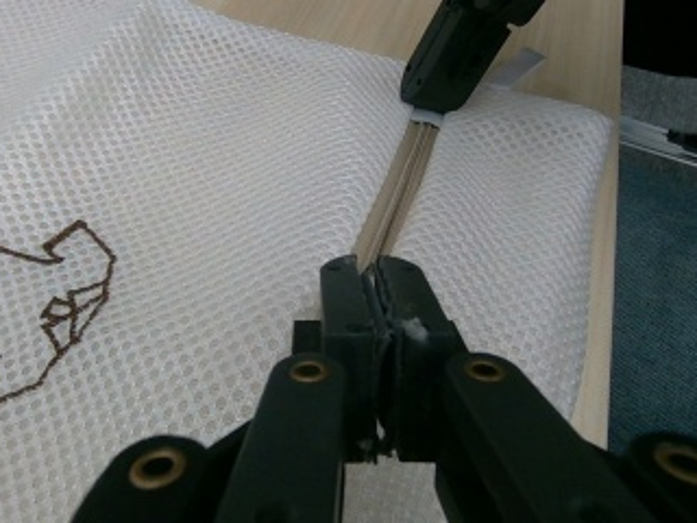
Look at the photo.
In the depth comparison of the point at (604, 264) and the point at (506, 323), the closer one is the point at (506, 323).
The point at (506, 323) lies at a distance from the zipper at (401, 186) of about 2.4 inches.
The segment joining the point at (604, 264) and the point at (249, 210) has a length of 5.1 inches.
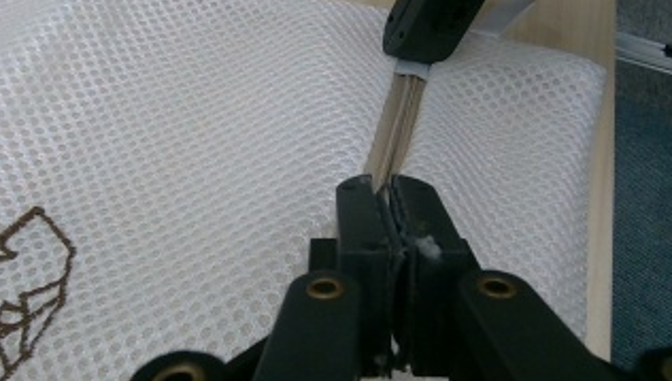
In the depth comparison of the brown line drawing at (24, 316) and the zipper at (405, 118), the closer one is the brown line drawing.
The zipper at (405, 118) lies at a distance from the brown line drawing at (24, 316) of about 5.2 inches.
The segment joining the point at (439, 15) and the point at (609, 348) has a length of 4.7 inches.
